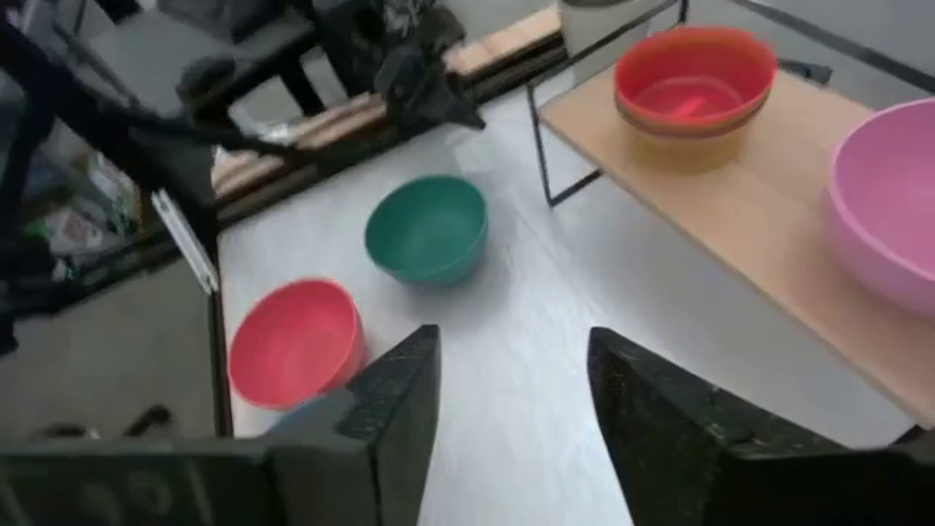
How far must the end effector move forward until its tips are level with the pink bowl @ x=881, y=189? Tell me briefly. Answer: Still 21 cm.
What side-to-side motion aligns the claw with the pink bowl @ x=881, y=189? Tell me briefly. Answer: About 26 cm right, I think.
